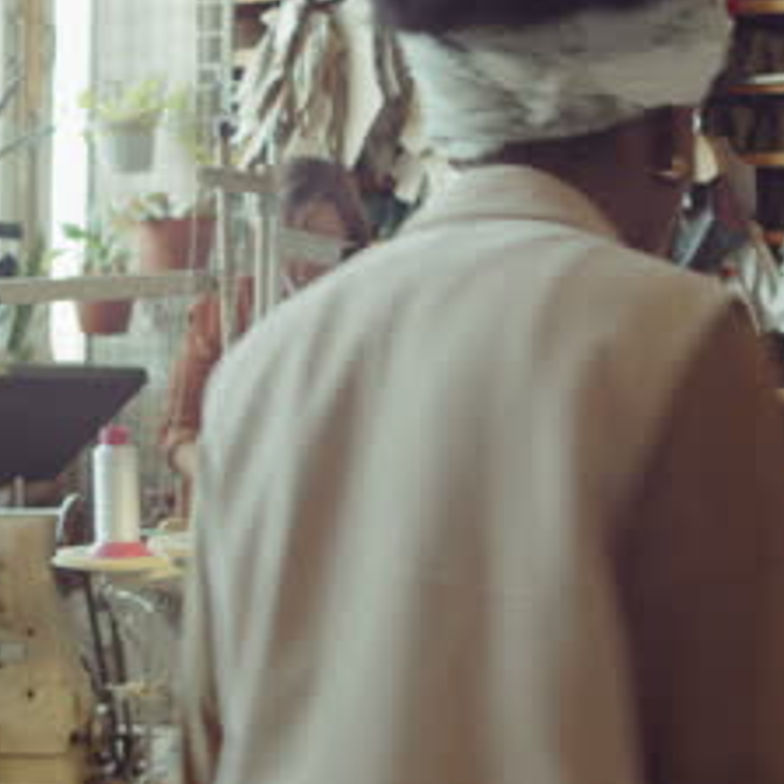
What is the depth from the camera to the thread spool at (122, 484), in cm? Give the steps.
Edges: (108, 425), (120, 558)
Real size across the view ≈ 17.6 cm
Size in the image = √((120 − 108)² + (558 − 425)²) = 134 px
Focal length ≈ 1830 px
Distance = focal length × real size / size in the image = 1830 × 17.6 / 134 = 240.4 cm
